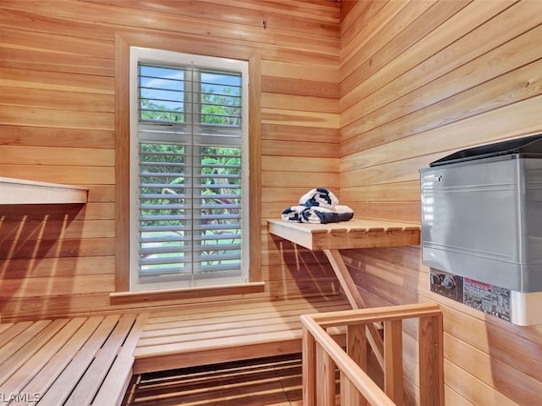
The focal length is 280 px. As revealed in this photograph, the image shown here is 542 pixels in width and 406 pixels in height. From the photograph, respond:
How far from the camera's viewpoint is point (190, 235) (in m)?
1.84

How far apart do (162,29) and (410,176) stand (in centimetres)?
176

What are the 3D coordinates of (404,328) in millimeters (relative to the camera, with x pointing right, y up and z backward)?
(680, -640, -1432)

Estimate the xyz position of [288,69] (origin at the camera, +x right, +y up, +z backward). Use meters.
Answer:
(0.13, 0.96, -2.03)

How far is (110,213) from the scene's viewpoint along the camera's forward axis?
1.77 m

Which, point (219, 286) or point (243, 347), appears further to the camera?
point (219, 286)

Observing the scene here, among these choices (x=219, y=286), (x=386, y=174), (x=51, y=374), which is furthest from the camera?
(x=219, y=286)

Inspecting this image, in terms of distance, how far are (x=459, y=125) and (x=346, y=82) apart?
107 centimetres

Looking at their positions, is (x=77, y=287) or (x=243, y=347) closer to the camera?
(x=243, y=347)

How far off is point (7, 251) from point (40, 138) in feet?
2.21

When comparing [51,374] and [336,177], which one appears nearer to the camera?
[51,374]

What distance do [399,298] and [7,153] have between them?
2.33 meters

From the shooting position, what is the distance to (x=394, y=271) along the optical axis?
5.00ft

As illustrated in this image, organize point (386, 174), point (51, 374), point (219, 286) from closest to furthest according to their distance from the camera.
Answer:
1. point (51, 374)
2. point (386, 174)
3. point (219, 286)

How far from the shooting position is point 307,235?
4.16 feet

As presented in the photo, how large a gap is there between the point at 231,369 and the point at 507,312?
1.54m

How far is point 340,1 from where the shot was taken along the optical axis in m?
2.09

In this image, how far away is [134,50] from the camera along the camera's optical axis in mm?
1789

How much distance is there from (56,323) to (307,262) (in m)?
1.57

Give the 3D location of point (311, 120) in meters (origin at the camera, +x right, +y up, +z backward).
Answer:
(0.30, 0.60, -2.07)

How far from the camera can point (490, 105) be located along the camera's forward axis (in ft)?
3.28

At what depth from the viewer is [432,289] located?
102 centimetres

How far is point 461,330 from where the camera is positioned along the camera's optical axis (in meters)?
1.12
